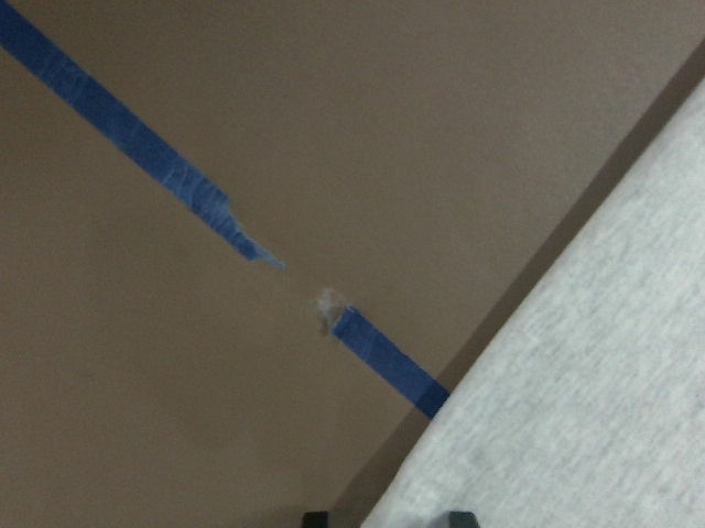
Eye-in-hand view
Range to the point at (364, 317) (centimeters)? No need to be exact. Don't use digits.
Sixteen centimetres
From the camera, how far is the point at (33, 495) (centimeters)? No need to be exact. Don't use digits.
Fifteen centimetres
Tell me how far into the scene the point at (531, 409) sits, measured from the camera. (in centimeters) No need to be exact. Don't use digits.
Sixteen centimetres
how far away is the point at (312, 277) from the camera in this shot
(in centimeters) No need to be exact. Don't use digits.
Fifteen centimetres
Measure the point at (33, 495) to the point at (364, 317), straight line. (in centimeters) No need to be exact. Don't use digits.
Eleven centimetres
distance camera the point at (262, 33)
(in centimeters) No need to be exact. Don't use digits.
Fifteen centimetres
